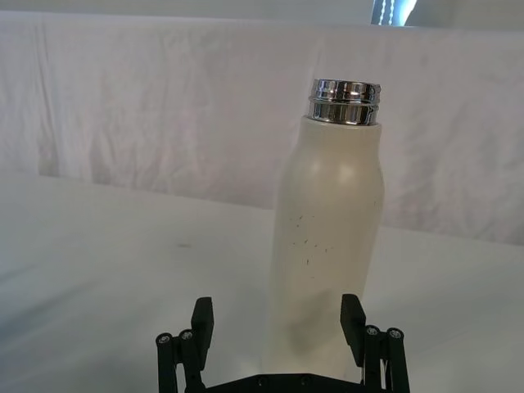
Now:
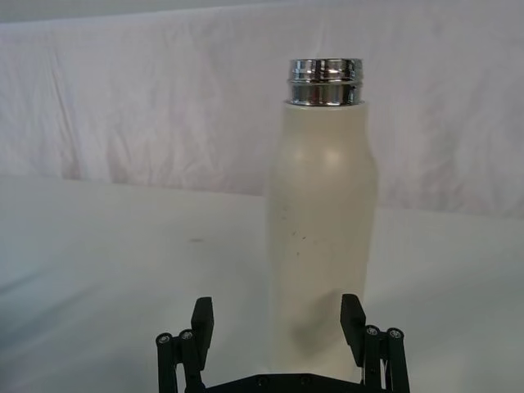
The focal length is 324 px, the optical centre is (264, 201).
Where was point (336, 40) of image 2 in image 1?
[330, 62]
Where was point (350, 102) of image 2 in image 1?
[366, 123]
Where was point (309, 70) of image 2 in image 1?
[331, 90]
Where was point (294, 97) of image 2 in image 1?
[315, 113]
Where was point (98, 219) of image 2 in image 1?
[80, 218]
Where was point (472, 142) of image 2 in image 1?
[449, 168]
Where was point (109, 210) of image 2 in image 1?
[91, 210]
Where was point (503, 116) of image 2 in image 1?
[477, 146]
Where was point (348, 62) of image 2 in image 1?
[369, 86]
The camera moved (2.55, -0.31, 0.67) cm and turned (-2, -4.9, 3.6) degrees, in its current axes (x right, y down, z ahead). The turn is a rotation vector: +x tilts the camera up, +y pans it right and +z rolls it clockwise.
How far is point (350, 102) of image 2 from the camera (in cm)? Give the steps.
Same point in image 1: (366, 123)
Lens distortion: small
With the camera's turn undone = (366, 123) rotated by (2, 4.9, -3.6) degrees = (393, 101)
Disparity in x = 393 - 350 = 43 px
Pixels from centre = 393 - 264 = 129 px
Depth = (focal length · move right - pixels from centre · move ahead) / disparity = (324 · 2.55 - 129 · 0.67) / 43 = (826.2 - 86.43) / 43 = 739.77 / 43 = 17.2 cm
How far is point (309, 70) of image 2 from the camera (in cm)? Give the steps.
Same point in image 1: (331, 90)
Lens distortion: small
With the camera's turn undone = (331, 90) rotated by (2, 4.9, -3.6) degrees = (354, 70)
Disparity in x = 354 - 309 = 45 px
Pixels from centre = 354 - 264 = 90 px
Depth = (focal length · move right - pixels from centre · move ahead) / disparity = (324 · 2.55 - 90 · 0.67) / 45 = (826.2 - 60.3) / 45 = 765.9 / 45 = 17.0 cm
